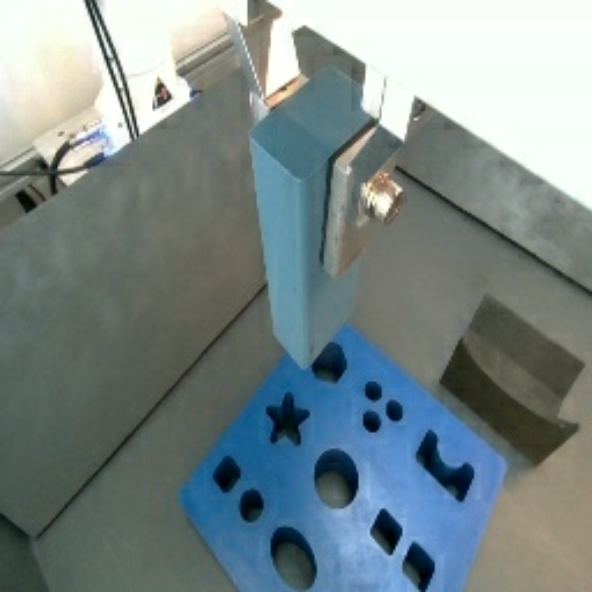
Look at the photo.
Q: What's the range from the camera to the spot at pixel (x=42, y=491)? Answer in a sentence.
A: The camera is 367 mm from the spot at pixel (x=42, y=491).
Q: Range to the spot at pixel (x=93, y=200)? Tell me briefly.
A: Close to 381 mm.
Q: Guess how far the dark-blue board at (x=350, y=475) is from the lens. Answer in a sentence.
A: The camera is 370 mm from the dark-blue board at (x=350, y=475).
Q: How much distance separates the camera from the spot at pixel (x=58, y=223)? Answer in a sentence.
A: It's roughly 361 mm from the lens.
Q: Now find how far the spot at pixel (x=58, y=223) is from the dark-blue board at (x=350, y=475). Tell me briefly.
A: ~352 mm
